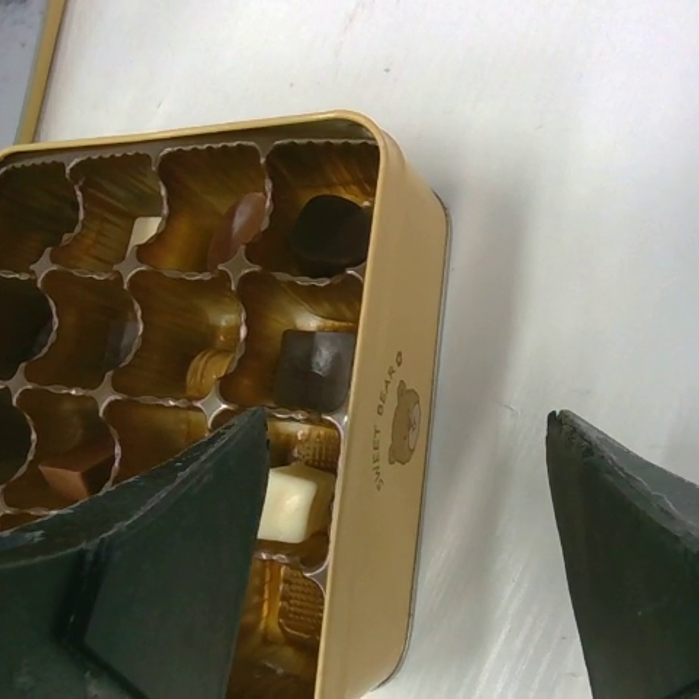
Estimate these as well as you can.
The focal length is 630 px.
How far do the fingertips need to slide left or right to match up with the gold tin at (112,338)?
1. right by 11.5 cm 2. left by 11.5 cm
2
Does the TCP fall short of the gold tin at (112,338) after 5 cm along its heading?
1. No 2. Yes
2
